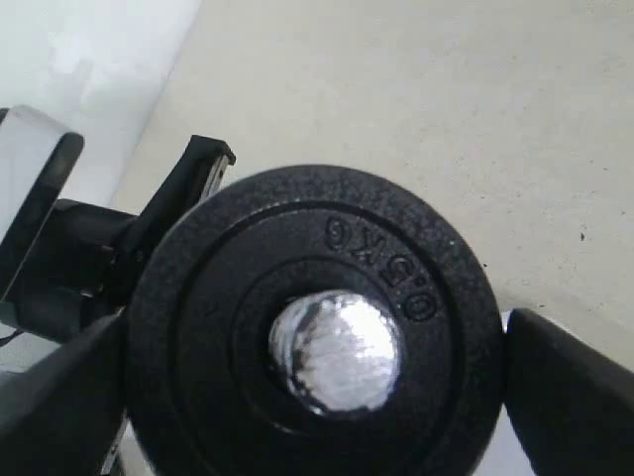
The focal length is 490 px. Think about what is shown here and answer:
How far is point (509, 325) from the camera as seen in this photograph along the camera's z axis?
115 millimetres

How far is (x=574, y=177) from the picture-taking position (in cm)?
27.4

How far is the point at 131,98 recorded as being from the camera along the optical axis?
2.549 ft

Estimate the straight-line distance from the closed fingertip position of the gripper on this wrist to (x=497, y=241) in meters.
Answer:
0.202

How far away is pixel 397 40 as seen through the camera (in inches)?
16.92

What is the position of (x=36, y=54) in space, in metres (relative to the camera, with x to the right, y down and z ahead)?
(-0.390, -0.224, 0.688)

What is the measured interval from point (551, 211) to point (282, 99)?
335mm

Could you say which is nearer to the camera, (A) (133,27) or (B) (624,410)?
(B) (624,410)

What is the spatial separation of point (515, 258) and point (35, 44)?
2.284 ft

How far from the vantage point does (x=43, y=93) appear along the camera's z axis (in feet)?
2.320

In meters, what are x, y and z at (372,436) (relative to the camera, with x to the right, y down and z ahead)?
(0.012, 0.048, 0.107)

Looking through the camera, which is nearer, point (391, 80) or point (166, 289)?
point (166, 289)

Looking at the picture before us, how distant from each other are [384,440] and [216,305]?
47 millimetres

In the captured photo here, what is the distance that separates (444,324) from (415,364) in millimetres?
11

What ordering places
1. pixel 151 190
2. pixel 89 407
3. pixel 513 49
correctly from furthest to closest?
pixel 151 190
pixel 513 49
pixel 89 407

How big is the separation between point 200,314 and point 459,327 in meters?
0.059

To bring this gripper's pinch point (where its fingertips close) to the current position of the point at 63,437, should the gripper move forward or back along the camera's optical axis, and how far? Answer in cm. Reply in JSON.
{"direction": "back", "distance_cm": 2.7}

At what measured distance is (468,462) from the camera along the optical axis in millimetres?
107

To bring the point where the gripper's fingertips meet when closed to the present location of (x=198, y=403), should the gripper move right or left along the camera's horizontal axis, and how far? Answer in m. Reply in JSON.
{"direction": "left", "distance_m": 0.027}

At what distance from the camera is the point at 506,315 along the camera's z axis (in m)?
0.261

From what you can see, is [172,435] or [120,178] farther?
[120,178]

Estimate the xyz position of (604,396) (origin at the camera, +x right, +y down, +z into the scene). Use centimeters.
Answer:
(4.8, 3.0, 8.2)

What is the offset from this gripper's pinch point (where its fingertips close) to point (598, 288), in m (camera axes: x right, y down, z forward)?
(0.139, 0.003, 0.124)

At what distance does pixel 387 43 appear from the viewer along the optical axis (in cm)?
43.8

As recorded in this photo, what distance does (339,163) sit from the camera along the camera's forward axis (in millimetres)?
426

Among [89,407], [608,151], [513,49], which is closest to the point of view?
[89,407]

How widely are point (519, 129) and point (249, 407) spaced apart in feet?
0.866
